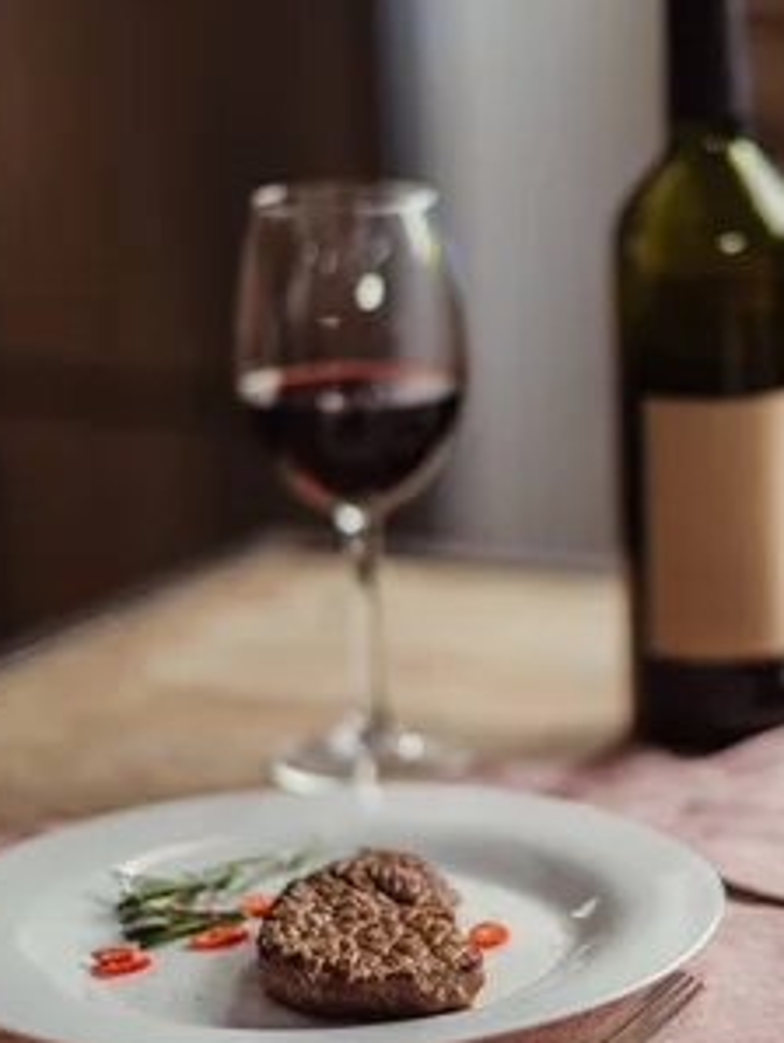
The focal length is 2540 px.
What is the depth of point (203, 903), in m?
0.987
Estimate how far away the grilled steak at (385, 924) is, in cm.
87.7
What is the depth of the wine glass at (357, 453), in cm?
121.1
